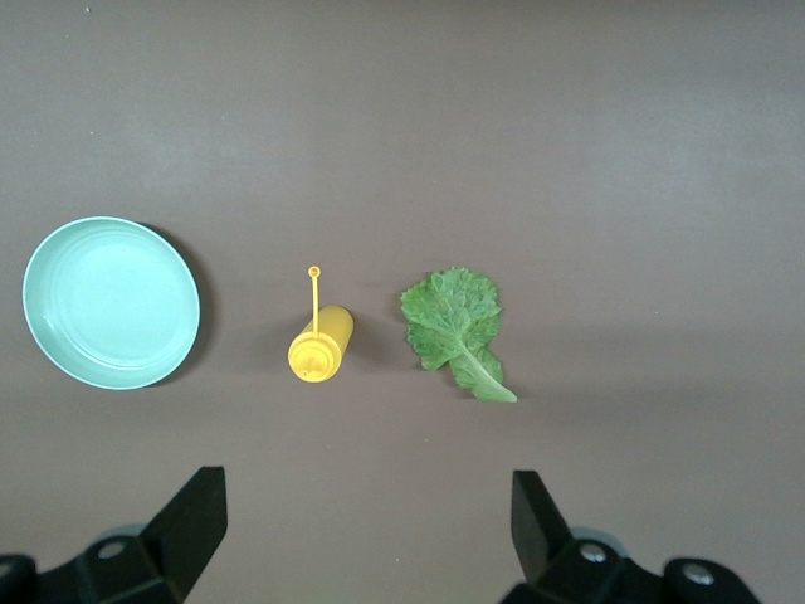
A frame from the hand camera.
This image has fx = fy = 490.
how far away is the mint-green plate seen at (110, 295) from the camera in this shot
[m] Tell me briefly.
Answer:
Close to 0.562 m.
Which of these is closer to the viewer: the yellow squeeze bottle seen at (317, 351) or the green lettuce leaf seen at (450, 308)? Tell me briefly.
Answer:
Closer: the yellow squeeze bottle
how wide would u say the mint-green plate seen at (110, 295) is
[m] Tell me briefly.
Answer:
0.199 m wide.
